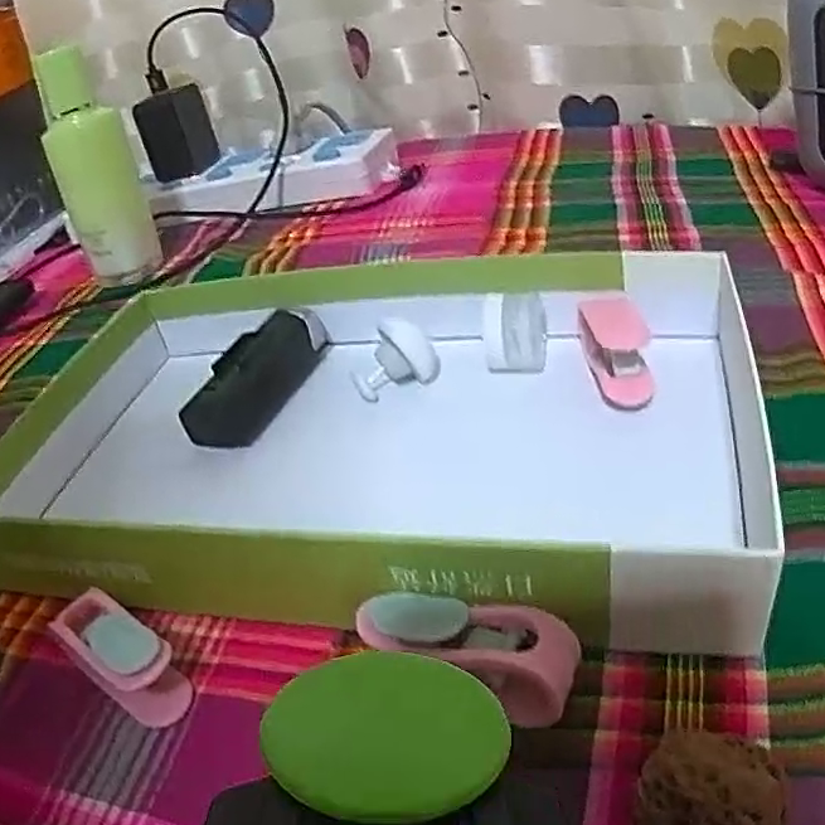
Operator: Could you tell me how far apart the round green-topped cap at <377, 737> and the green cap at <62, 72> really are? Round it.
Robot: 43 cm
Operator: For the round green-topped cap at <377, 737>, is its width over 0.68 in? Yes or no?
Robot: Yes
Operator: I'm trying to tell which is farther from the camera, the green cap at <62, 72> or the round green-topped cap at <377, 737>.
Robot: The green cap
